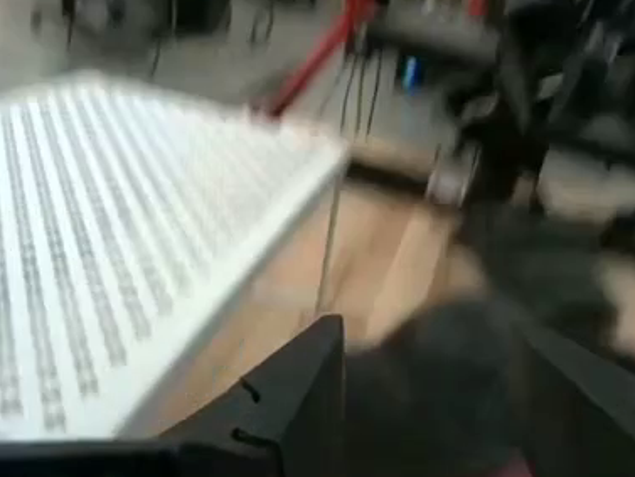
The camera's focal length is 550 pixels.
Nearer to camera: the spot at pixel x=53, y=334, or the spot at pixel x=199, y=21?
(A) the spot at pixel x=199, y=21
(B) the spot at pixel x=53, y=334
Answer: B
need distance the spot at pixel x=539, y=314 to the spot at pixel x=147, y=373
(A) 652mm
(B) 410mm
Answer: B
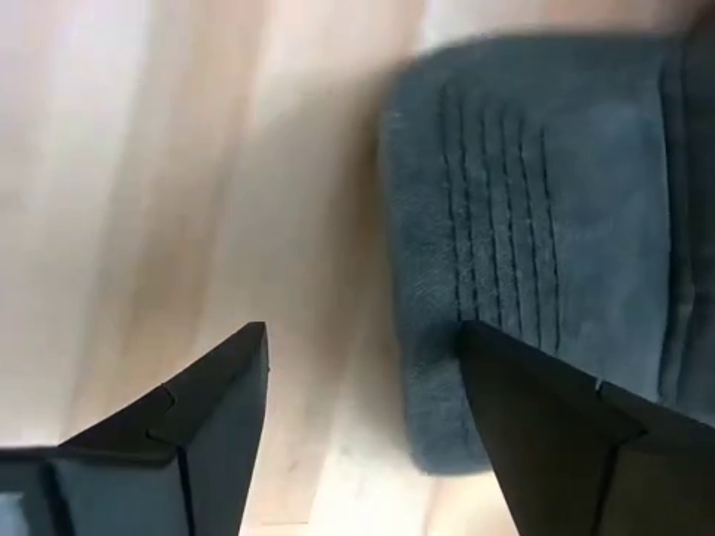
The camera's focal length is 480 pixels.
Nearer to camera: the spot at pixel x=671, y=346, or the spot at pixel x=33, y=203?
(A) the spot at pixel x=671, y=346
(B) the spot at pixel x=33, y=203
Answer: B
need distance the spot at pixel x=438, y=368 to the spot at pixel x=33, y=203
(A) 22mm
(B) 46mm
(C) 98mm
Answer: C
